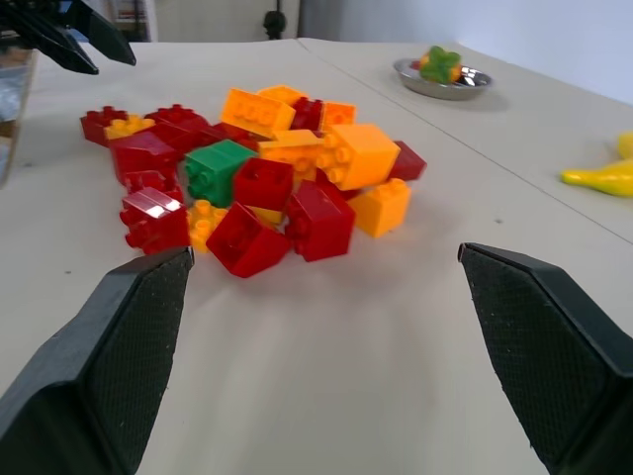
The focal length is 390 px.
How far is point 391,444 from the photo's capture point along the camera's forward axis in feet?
0.50

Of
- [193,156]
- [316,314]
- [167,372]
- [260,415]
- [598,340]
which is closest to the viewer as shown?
[598,340]

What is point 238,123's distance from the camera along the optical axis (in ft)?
1.11

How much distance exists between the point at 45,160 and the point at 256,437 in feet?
0.90

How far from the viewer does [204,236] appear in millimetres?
228

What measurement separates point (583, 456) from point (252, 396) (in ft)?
0.42

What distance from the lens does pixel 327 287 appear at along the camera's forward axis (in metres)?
0.22

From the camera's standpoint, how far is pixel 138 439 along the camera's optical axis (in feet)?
0.23

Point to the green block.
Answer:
(219,166)

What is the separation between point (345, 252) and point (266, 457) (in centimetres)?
12.8

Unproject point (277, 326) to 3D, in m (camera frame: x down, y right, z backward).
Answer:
(0.046, -0.017, -0.198)

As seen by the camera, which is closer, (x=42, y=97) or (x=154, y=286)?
(x=154, y=286)

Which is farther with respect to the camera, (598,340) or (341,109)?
(341,109)

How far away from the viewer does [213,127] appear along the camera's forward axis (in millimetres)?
324

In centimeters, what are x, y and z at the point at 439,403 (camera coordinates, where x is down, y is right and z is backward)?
(7.2, 5.5, -16.8)

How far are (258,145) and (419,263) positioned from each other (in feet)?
0.46

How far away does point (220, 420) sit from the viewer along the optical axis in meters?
0.16

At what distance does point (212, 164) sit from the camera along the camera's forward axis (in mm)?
252
